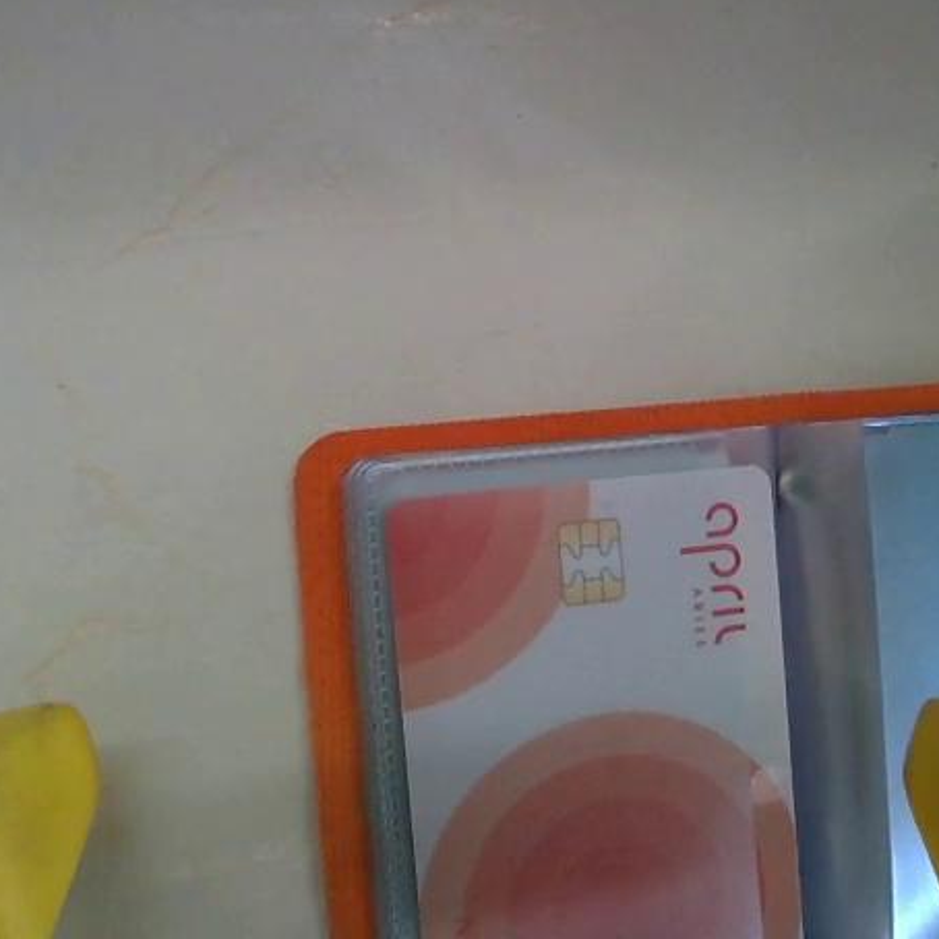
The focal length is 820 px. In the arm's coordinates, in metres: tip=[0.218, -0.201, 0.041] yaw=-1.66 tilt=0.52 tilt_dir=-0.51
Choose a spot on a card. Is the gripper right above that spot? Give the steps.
Card: pixel (588, 623)
Spot straight below the gripper: (463, 691)
Error right in the picture: about 0.018 m
Error up in the picture: about 0.009 m
Picture right, in the arm's axes = (cos(yaw), sin(yaw)) = (cos(-1.66), sin(-1.66)) = (-0.089, -0.996)
Picture up, in the arm's axes = (-sin(yaw), cos(yaw)) = (0.996, -0.089)
Move = error right * picture right + error up * picture up = 0.018 * (-0.089, -0.996) + 0.009 * (0.996, -0.089) = (0.007, -0.019) m
Target = tip + move = (0.218, -0.201) + (0.007, -0.019) = (0.225, -0.220) m
Length of the move = sqrt(0.007^2 + (-0.019)^2) = 0.02025 m
Lined up (within 0.02 m)? 0.02025 >= 0.02, so no
